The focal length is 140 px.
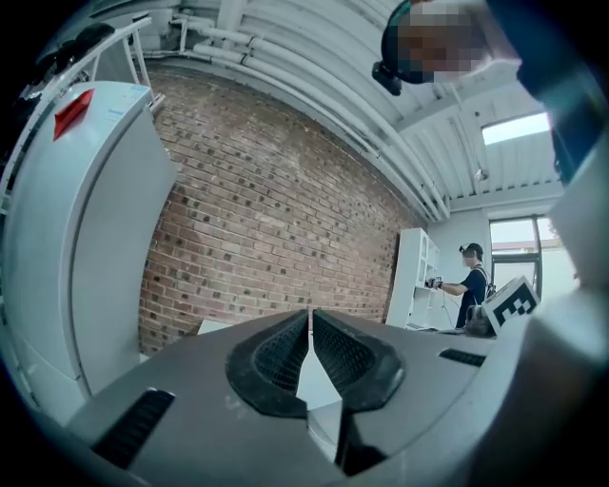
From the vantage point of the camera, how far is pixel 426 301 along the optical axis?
5.055 feet

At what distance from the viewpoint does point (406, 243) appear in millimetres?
1480

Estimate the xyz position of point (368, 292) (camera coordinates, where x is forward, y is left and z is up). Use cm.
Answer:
(131.7, -60.9, -50.0)

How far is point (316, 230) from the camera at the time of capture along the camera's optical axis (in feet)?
3.461

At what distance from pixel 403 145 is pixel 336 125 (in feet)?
2.271

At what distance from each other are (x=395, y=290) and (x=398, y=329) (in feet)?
5.659

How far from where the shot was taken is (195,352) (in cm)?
4.7

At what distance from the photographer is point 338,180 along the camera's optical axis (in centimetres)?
119.3

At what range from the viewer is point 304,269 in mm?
994

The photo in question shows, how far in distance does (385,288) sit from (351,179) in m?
1.238

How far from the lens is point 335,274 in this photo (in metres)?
1.122

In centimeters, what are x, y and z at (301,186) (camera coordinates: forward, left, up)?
(101.2, 4.3, 40.4)

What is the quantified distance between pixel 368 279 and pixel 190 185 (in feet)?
5.216

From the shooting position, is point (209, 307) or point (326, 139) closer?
point (209, 307)

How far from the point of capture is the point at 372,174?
4.801 feet

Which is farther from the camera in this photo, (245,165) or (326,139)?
(326,139)

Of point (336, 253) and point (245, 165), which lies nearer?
point (245, 165)

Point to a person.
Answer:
[471, 285]
